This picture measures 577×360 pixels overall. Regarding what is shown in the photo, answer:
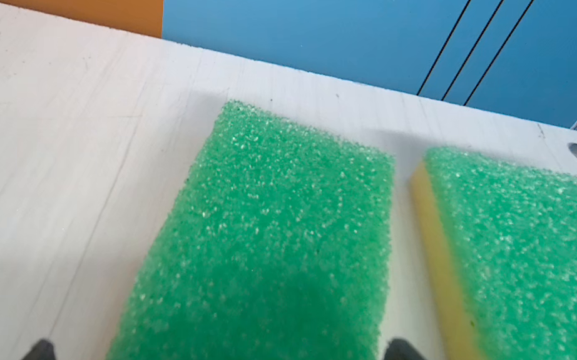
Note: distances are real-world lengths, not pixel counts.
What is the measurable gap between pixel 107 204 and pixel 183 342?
0.062m

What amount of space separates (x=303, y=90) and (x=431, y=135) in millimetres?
65

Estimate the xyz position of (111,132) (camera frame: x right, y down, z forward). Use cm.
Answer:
(-7.3, -1.8, 16.3)

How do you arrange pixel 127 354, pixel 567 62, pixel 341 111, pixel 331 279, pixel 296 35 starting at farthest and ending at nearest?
pixel 567 62
pixel 296 35
pixel 341 111
pixel 331 279
pixel 127 354

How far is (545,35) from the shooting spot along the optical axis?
0.524 m

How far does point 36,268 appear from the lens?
0.122 meters

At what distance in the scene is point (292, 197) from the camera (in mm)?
140

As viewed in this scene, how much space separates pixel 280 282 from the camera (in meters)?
0.119

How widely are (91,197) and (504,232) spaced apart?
0.141m

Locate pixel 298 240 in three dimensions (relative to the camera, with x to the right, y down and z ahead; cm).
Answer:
(0.2, 1.6, 12.9)

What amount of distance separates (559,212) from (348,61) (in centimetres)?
35.4

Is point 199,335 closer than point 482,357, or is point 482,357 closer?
point 199,335

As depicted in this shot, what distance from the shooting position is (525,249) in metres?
0.154

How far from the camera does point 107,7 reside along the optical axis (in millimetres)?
377

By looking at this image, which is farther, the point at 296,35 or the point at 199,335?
the point at 296,35

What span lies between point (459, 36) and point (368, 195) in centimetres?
42.0

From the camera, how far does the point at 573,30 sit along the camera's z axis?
526 mm

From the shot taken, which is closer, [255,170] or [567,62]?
[255,170]

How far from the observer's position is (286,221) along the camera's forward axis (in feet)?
0.435

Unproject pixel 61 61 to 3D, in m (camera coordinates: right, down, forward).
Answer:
(-0.109, -0.053, 0.181)

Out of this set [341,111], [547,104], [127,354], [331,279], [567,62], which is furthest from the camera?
[547,104]

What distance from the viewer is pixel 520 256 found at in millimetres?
151
